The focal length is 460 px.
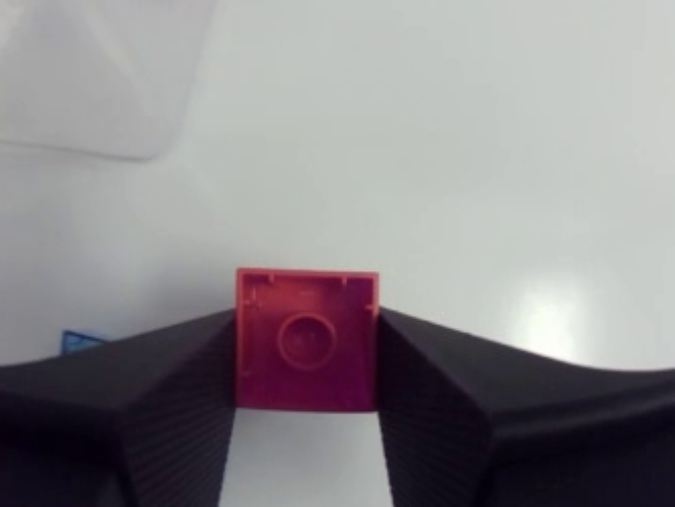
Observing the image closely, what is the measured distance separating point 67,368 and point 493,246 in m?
0.154

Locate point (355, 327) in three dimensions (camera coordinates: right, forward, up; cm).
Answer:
(0.4, 10.2, -1.7)

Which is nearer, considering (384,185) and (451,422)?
(451,422)

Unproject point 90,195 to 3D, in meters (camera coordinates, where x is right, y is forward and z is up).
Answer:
(-0.102, 0.170, 0.022)

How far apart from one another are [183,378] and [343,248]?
11.2 cm

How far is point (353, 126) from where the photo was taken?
180 mm

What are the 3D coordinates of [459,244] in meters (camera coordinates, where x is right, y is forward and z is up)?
(0.046, 0.173, 0.003)

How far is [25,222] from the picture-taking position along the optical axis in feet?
0.546

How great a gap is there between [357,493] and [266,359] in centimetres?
8.6

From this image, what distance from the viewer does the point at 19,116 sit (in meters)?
0.175

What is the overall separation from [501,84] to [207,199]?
0.137 meters

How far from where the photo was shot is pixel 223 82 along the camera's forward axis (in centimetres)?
18.2

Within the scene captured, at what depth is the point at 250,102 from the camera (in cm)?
18.1

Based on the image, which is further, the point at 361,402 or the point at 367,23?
the point at 367,23

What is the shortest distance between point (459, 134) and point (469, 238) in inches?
1.72

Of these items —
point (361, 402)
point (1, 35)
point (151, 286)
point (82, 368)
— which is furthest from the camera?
point (1, 35)

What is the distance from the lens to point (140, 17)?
0.188 metres

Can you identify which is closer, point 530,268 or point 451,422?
point 451,422

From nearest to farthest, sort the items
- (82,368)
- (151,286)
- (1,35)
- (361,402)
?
(82,368) → (361,402) → (151,286) → (1,35)

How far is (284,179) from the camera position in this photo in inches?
6.88

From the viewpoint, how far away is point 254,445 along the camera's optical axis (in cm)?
15.5

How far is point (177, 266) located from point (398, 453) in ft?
0.377

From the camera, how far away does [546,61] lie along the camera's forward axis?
0.192 metres
